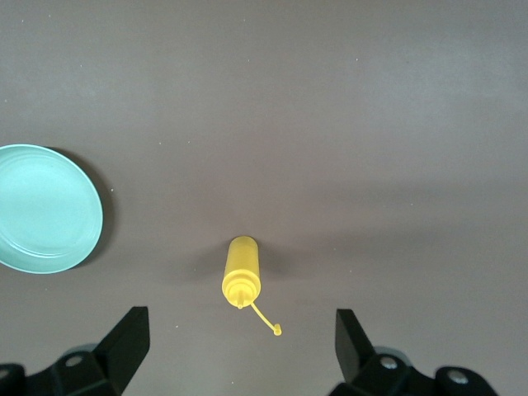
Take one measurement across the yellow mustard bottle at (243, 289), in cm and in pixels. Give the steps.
Physical size ≈ 4.6 cm
Endpoints: (224, 295), (260, 285)
Size in pixels = √((260 − 224)² + (295 − 285)²) = 37 px
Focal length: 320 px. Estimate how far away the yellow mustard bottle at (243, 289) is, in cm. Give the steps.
Depth = focal length × physical size ÷ size in pixels = 320 × 4.6 ÷ 37 = 39.8 cm
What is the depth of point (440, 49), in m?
0.47
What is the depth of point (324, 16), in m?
0.45
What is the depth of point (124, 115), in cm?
46.9
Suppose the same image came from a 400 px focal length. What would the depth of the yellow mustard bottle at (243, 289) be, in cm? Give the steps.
Depth = focal length × physical size ÷ size in pixels = 400 × 4.6 ÷ 37 = 49.7 cm
